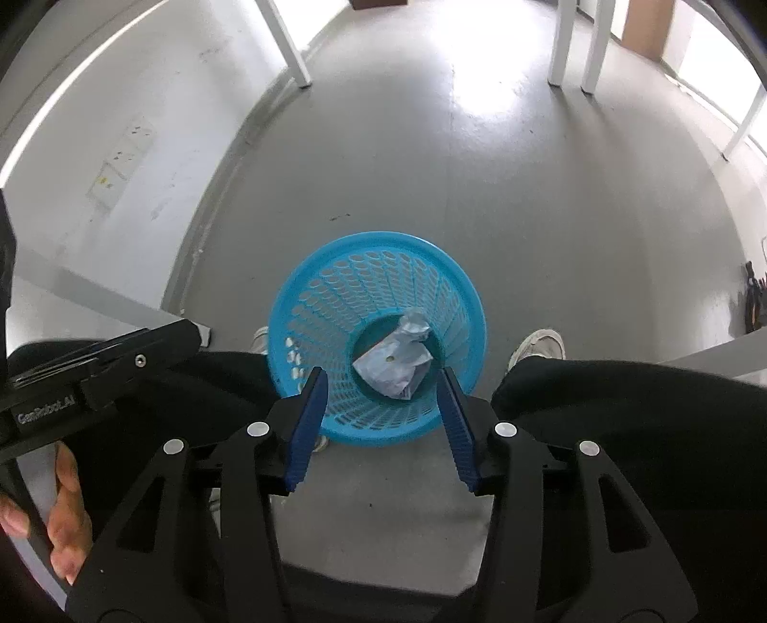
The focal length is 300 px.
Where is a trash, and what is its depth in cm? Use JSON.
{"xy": [395, 366], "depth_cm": 52.9}
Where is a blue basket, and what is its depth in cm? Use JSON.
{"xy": [344, 299], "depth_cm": 48.8}
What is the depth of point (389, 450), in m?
0.51
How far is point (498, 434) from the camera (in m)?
0.07
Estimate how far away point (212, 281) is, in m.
0.72
